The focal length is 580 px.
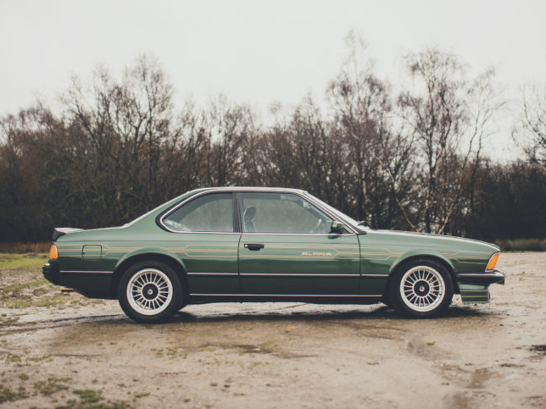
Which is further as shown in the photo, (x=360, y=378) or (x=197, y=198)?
(x=197, y=198)

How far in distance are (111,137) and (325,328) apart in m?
35.5

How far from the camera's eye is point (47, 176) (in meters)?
42.8

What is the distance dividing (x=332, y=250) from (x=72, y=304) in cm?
478

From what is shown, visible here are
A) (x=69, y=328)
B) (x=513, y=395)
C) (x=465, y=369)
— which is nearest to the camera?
(x=513, y=395)

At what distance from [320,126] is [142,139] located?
12347mm

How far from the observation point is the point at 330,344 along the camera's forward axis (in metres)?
5.61

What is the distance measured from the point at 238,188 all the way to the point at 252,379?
3334 mm

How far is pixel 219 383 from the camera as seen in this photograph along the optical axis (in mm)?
4269

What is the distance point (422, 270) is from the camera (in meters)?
6.98

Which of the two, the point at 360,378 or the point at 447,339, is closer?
the point at 360,378

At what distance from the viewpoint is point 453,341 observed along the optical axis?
5636 mm

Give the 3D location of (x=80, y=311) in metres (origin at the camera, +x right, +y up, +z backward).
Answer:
(-2.80, -1.56, -8.49)

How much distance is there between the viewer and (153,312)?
691 centimetres

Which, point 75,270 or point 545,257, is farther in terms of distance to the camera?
point 545,257

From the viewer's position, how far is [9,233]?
45.6 metres

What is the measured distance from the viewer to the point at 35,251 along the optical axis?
3114 centimetres

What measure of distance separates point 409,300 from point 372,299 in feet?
1.54

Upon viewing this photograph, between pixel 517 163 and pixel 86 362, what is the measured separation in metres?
44.2

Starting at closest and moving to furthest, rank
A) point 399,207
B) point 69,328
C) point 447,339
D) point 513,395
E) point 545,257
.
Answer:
point 513,395 < point 447,339 < point 69,328 < point 545,257 < point 399,207

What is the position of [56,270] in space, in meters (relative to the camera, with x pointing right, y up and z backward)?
(-2.58, -0.79, -6.93)

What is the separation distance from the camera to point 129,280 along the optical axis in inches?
270

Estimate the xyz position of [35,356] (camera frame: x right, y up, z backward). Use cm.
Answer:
(-213, -136, -520)
